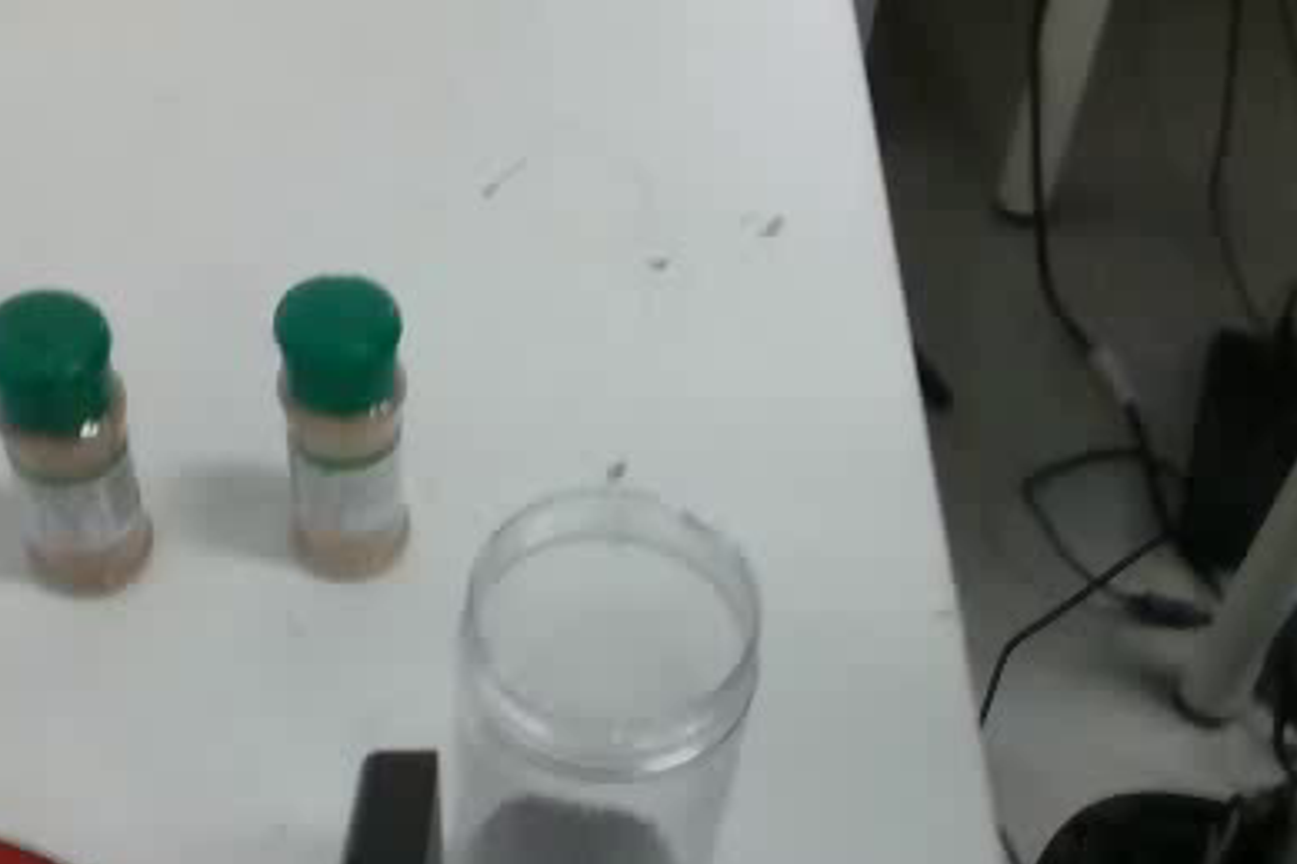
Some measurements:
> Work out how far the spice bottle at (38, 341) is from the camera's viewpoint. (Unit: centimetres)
55 cm or so.
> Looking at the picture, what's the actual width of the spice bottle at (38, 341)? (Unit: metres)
It measures about 0.03 m.
